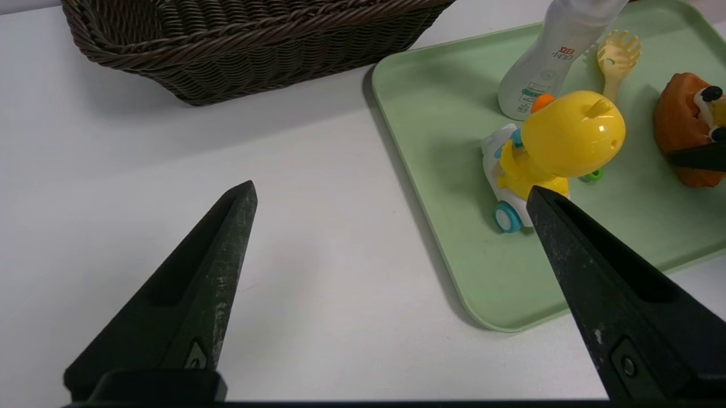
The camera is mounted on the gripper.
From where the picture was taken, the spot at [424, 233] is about 300 mm away.
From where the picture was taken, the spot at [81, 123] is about 325 mm away.
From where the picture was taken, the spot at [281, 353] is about 260 mm away.
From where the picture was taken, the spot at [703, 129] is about 300 mm away.
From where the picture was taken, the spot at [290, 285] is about 279 mm away.
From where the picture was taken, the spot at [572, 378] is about 262 mm away.
